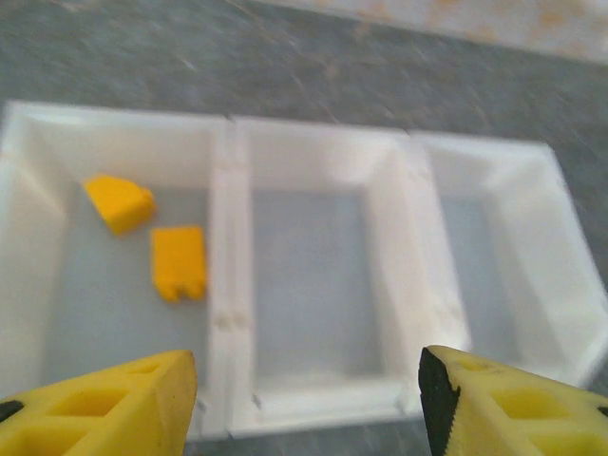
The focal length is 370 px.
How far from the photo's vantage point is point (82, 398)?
0.071 meters

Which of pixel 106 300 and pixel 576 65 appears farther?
pixel 576 65

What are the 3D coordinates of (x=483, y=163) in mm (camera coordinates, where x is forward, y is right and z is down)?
(286, 142, -50)

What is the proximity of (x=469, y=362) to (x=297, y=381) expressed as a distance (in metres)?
0.192

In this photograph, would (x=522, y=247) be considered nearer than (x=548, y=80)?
Yes

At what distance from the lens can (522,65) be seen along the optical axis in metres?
0.446

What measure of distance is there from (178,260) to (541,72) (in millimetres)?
477

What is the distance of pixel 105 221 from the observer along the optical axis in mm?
240

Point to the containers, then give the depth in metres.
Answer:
(223, 285), 0.191 metres

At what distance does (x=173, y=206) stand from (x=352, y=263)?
0.473ft

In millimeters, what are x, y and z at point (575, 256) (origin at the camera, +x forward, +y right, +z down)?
(253, 189, 19)

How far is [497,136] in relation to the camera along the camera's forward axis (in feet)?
1.278

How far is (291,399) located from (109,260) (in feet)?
0.504

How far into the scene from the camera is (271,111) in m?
0.338

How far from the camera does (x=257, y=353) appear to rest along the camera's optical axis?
25.4cm

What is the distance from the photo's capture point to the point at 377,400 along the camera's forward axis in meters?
0.223

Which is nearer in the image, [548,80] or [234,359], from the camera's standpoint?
[234,359]

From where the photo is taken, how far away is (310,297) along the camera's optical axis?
277 mm
